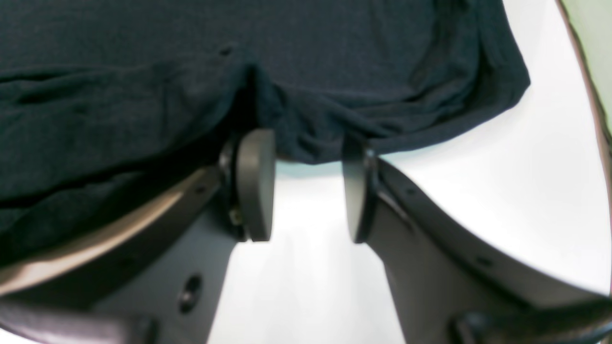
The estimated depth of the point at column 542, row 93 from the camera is 20.5 cm.
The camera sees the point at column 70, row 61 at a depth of 16.7 cm.
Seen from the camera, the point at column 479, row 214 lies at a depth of 17.8 cm.
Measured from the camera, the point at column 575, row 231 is 18.4 cm away.
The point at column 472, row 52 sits 18.9 cm from the camera.
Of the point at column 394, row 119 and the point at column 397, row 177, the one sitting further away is the point at column 394, row 119.
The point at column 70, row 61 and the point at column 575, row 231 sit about 36.3 cm from each other.
